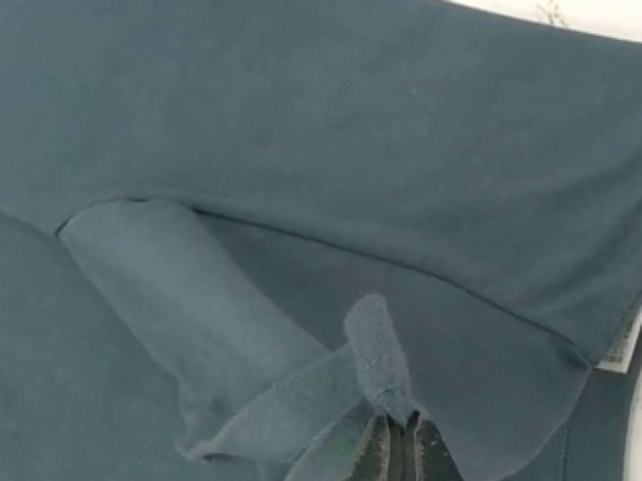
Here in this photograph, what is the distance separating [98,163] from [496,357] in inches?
7.15

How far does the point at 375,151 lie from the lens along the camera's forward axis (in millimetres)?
309

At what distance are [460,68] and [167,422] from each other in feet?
0.588

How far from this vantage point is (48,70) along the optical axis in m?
0.353

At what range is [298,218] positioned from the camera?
309mm

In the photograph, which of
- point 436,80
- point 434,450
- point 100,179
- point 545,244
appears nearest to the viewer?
point 434,450

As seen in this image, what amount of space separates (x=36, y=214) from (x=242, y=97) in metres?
0.098

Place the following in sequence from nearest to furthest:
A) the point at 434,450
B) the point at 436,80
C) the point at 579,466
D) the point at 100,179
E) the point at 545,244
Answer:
the point at 434,450 → the point at 579,466 → the point at 545,244 → the point at 436,80 → the point at 100,179

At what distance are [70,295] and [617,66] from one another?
0.766 feet

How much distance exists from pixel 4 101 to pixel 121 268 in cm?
10.2

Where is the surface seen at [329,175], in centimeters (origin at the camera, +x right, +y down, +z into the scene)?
(0.4, -2.5, 31.1)

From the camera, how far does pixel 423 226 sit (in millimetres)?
297

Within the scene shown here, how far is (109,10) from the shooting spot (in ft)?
1.158

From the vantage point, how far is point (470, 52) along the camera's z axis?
309 millimetres

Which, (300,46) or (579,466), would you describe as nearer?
(579,466)

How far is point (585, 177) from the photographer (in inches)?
11.27

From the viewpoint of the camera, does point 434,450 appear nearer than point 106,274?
Yes

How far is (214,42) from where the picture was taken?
33.7 centimetres

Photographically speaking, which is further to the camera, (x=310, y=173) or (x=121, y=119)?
(x=121, y=119)

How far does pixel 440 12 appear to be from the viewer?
1.037 ft

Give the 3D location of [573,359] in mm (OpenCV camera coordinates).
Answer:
(92, 43, 270)

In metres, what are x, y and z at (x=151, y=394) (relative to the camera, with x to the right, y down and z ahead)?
(-0.065, 0.061, 0.306)

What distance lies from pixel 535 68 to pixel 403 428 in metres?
0.206
